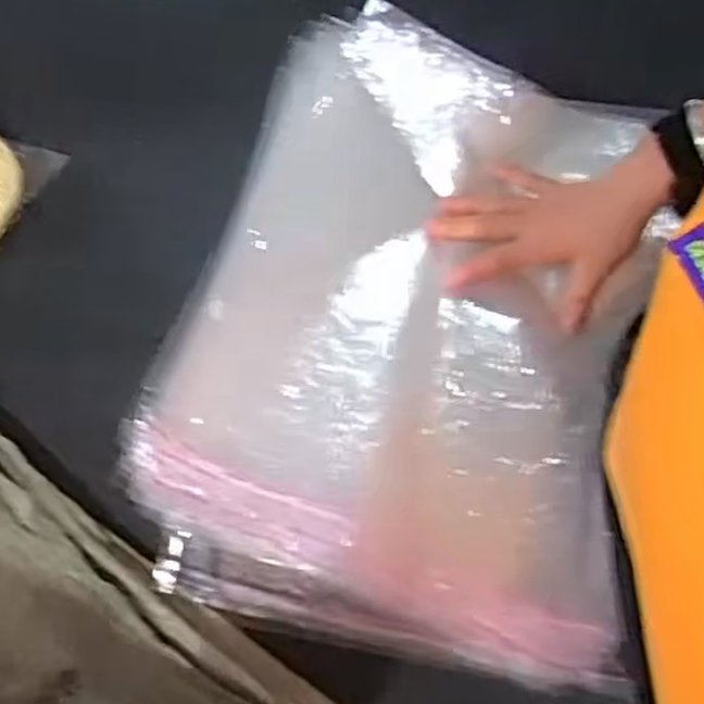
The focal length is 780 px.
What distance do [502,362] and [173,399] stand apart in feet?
0.755

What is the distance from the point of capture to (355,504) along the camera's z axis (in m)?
0.503

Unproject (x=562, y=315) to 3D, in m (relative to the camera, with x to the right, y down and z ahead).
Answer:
(0.146, -0.029, 0.592)

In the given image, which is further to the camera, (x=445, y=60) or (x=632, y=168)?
(x=445, y=60)

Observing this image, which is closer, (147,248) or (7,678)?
(7,678)

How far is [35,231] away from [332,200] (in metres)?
0.227

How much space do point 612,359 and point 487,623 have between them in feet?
0.663

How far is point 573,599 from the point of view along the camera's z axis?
1.700ft

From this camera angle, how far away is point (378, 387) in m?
0.539

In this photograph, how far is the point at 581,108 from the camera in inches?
25.12

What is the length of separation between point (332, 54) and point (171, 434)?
32.3 cm

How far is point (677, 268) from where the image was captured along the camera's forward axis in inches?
11.84

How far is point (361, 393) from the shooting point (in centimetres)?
53.5

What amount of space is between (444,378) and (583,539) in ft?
0.419

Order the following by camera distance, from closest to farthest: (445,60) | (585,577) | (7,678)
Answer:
(7,678) < (585,577) < (445,60)

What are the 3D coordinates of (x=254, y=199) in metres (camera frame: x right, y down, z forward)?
(-0.076, -0.117, 0.584)

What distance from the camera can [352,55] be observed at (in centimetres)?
59.9

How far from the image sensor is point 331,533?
49.6cm

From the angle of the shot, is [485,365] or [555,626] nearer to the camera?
[555,626]

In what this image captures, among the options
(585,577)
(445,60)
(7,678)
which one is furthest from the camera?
(445,60)

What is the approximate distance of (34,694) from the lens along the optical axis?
479 millimetres

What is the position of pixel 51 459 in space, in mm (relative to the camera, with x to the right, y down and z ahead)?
(-208, 73, 524)

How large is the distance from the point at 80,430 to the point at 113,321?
3.28 inches
